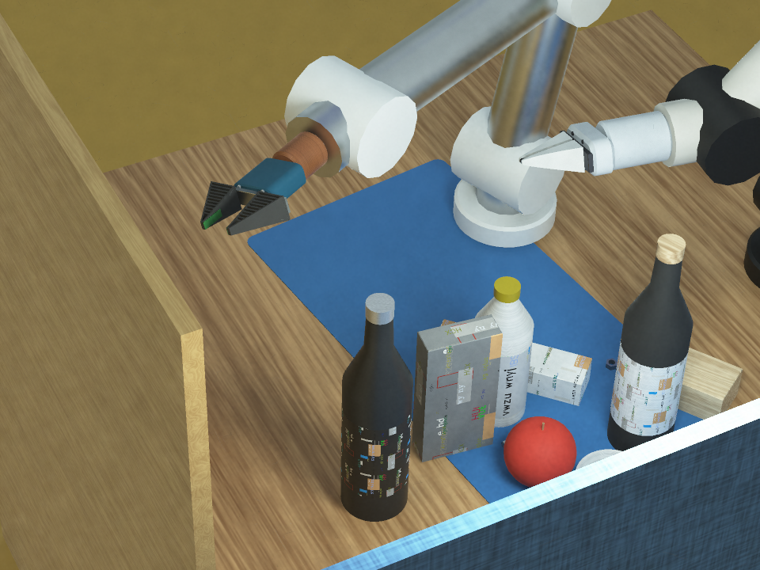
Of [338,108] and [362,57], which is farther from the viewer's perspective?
[362,57]

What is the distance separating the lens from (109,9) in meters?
4.003

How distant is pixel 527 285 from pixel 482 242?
93 mm

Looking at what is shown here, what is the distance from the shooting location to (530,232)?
2482mm

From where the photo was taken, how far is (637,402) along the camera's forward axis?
2172mm

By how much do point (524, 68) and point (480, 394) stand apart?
0.442 m

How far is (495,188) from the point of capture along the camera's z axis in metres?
2.446

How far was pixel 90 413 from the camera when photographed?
208.3 cm

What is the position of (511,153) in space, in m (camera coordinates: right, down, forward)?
(0.164, -0.165, 2.423)

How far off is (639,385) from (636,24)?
87.8 cm

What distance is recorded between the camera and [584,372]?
2281mm

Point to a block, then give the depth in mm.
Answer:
[708,385], 2261 mm

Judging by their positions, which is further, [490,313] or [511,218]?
[511,218]

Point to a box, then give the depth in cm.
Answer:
(456,387), 215.4 cm

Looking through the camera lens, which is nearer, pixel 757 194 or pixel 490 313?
pixel 490 313

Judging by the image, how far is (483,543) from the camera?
63.22 inches

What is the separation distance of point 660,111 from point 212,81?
5.796 feet

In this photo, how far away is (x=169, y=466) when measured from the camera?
5.993 ft

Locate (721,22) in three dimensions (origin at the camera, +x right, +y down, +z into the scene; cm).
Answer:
(71.1, -54.6, 401.7)
